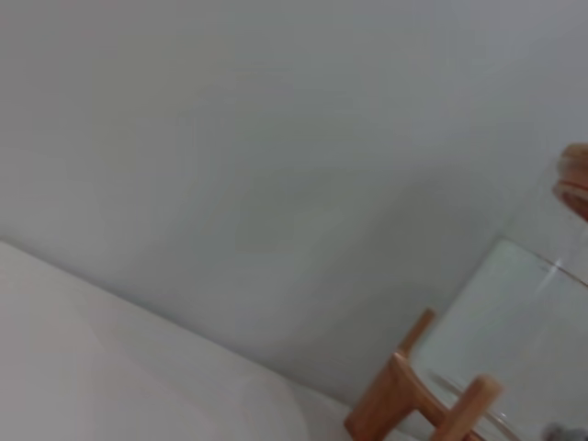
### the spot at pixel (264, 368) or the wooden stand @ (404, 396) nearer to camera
wooden stand @ (404, 396)

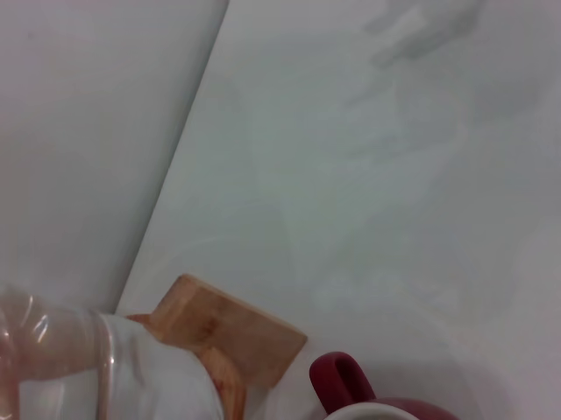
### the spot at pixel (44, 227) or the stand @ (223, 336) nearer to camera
stand @ (223, 336)

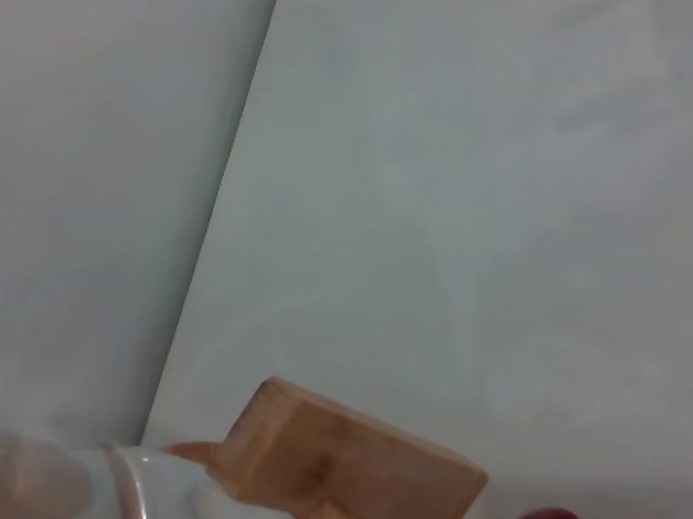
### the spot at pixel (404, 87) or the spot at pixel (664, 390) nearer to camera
spot at pixel (664, 390)

